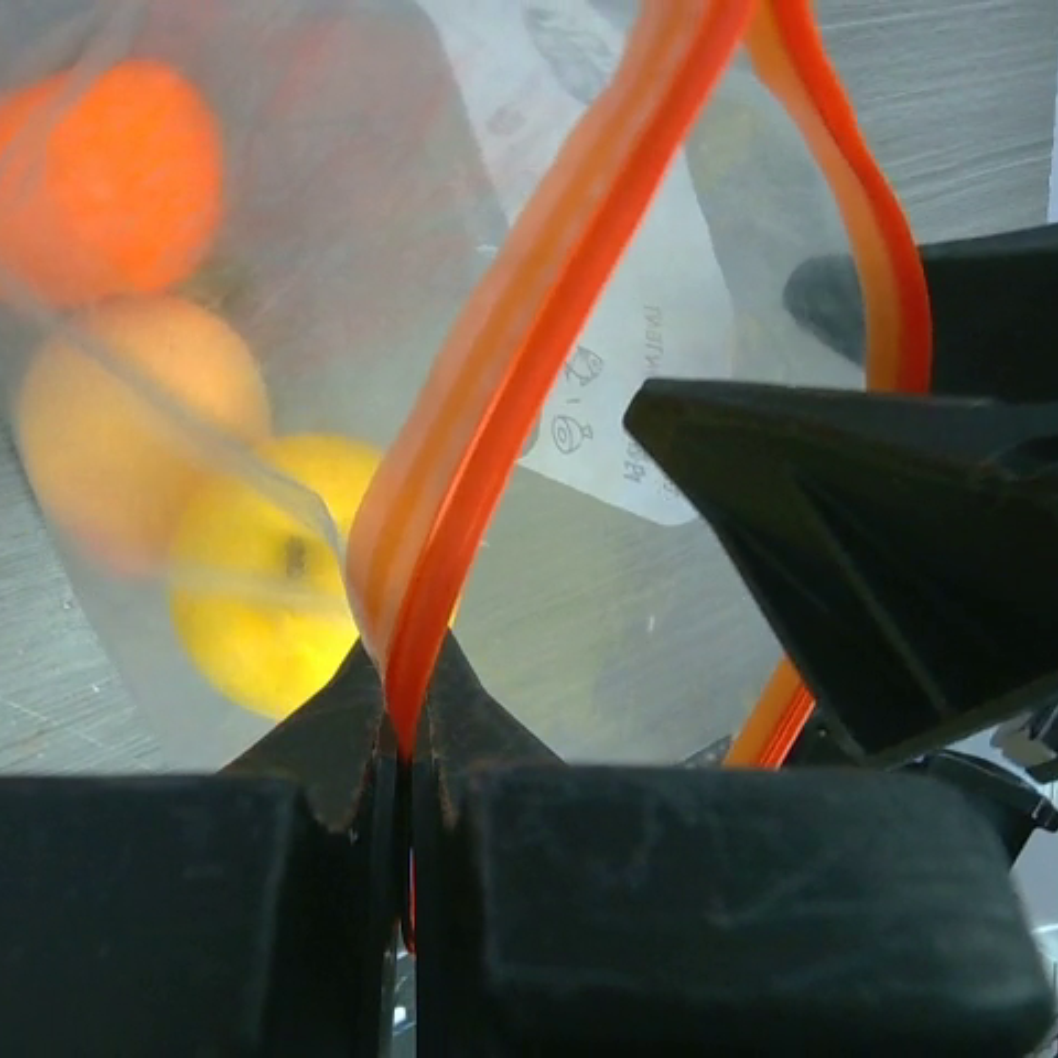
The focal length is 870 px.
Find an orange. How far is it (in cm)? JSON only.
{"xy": [71, 188], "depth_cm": 29.1}
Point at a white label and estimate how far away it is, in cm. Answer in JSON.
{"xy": [532, 60], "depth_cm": 36.2}
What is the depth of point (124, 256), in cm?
30.4
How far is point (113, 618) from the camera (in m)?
0.34
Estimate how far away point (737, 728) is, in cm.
52.6
